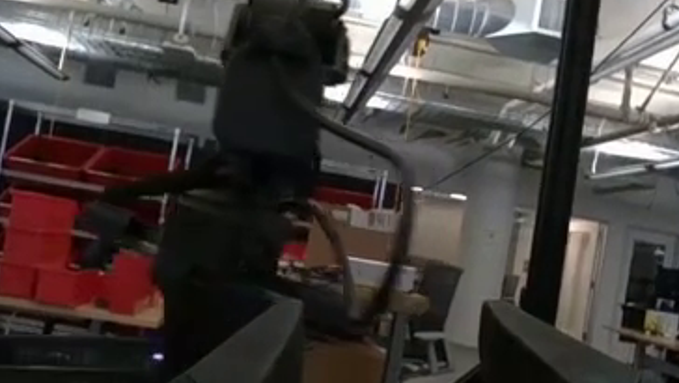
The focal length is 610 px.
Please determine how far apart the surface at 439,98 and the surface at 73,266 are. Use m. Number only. 3.4
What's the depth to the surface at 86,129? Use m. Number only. 5.0
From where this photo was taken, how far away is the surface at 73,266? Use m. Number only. 2.4
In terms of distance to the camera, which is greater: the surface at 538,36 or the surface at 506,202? surface at 506,202
